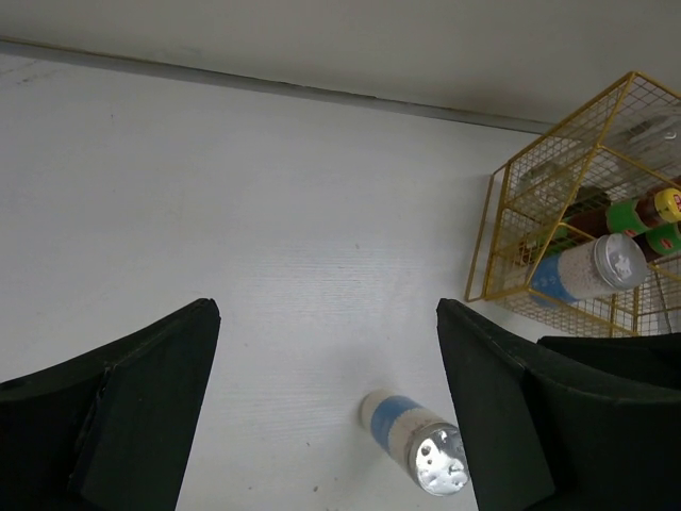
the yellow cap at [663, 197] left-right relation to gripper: right
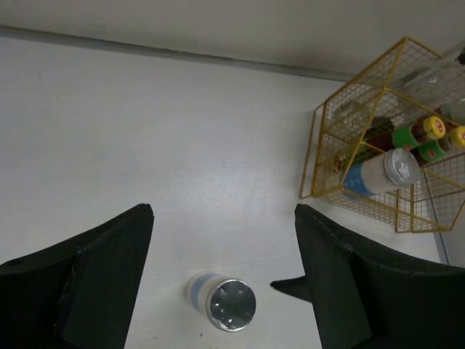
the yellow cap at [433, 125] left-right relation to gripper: right
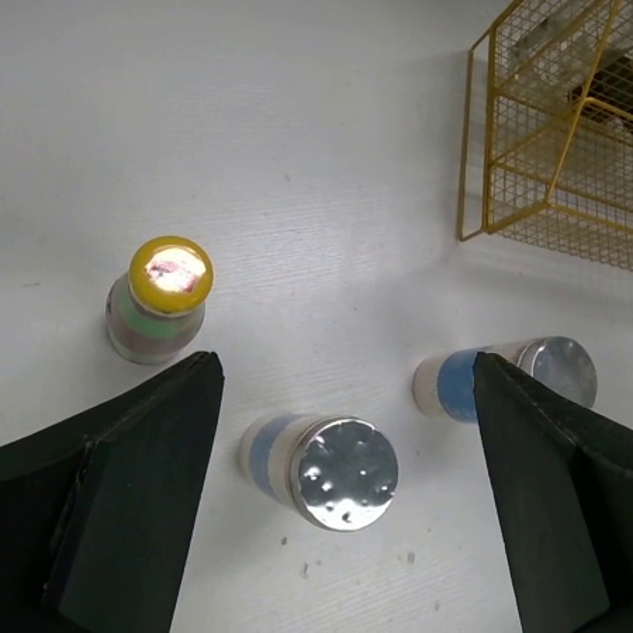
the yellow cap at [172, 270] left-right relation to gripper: left
